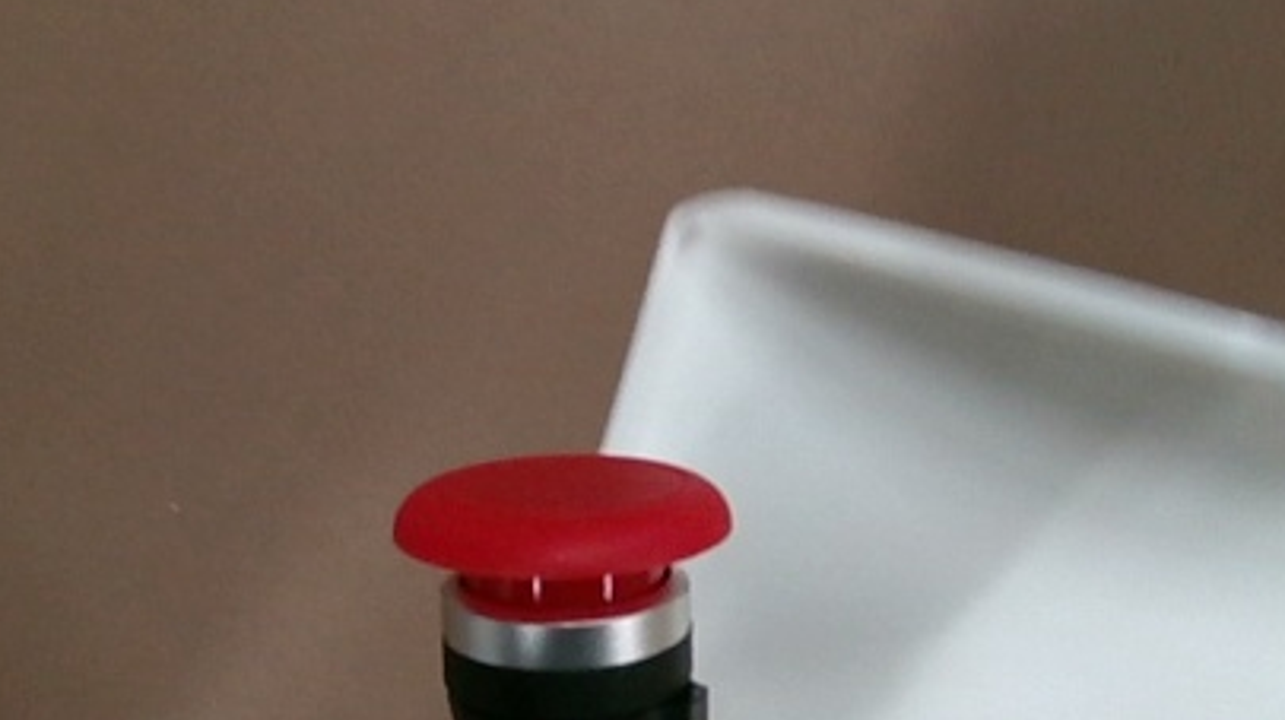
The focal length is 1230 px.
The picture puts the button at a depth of 13.3 cm.
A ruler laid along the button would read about 3.7 cm.
